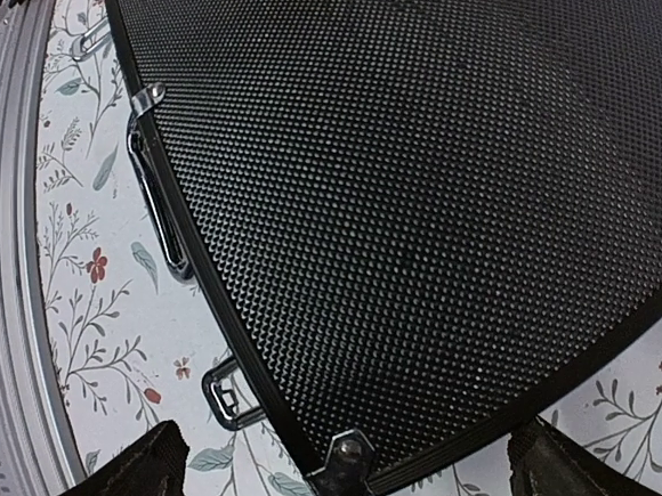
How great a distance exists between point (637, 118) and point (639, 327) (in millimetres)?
61

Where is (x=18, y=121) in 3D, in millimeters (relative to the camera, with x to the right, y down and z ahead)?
(-265, -106, 244)

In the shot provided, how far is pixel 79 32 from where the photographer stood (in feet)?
0.800

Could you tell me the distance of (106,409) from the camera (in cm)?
18.0

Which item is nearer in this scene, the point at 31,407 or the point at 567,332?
the point at 567,332

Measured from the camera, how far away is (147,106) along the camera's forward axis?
0.401 ft

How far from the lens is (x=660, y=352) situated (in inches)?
4.83

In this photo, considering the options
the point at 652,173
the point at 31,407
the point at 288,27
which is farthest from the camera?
the point at 31,407

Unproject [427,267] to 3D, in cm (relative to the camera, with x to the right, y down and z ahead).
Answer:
(2.4, 0.5, 9.3)

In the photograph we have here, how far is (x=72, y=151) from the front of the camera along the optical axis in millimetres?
216

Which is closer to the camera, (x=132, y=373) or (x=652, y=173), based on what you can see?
(x=652, y=173)

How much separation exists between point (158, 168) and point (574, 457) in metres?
0.140

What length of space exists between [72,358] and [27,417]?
0.076m

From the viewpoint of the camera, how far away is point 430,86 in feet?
0.331

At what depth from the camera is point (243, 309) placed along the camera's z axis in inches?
4.02

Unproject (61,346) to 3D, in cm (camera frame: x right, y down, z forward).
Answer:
(-16.5, 6.0, 19.4)

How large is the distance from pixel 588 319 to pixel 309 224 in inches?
3.01

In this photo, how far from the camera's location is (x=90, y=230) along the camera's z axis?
0.200 meters

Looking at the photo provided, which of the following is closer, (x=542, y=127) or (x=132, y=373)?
(x=542, y=127)

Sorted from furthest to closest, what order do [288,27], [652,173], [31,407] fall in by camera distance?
[31,407], [288,27], [652,173]

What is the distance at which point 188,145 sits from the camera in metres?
0.115

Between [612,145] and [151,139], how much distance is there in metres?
0.144

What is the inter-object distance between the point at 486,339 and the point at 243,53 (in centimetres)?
11.4
